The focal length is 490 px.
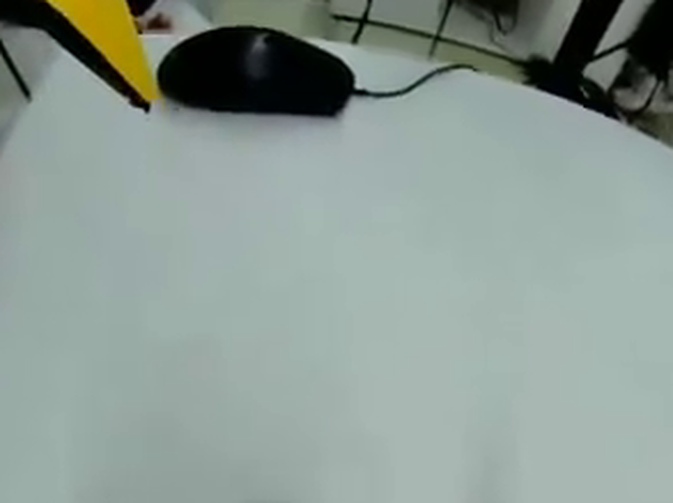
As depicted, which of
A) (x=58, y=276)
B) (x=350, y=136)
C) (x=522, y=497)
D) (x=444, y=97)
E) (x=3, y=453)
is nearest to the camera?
(x=3, y=453)

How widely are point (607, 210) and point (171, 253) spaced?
25.8 centimetres

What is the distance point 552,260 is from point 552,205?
4.1 cm

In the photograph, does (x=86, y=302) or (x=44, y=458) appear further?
(x=86, y=302)

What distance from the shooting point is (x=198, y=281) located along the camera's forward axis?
0.200 metres

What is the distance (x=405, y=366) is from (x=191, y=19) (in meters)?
0.800

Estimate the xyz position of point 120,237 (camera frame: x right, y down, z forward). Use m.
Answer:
(-0.097, -0.009, 0.207)

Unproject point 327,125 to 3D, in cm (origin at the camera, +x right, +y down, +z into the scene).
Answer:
(-0.3, -7.1, 26.8)

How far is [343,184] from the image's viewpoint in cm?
24.4

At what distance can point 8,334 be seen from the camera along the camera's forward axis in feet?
0.565

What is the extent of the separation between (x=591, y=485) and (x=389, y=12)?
1.826m

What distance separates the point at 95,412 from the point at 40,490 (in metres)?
0.038

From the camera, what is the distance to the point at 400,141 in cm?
27.0

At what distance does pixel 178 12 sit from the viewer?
0.769 meters

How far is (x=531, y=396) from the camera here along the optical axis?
0.197m

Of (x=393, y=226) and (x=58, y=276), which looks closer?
(x=58, y=276)

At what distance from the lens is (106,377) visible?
0.170 meters

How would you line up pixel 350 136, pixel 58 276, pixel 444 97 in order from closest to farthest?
pixel 58 276, pixel 350 136, pixel 444 97

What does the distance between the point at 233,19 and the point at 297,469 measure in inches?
71.95

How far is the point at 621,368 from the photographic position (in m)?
0.216

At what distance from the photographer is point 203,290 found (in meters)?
0.198

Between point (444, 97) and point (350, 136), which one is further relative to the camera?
point (444, 97)

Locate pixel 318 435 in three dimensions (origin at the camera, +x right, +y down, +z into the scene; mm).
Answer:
(-6, 68, 172)
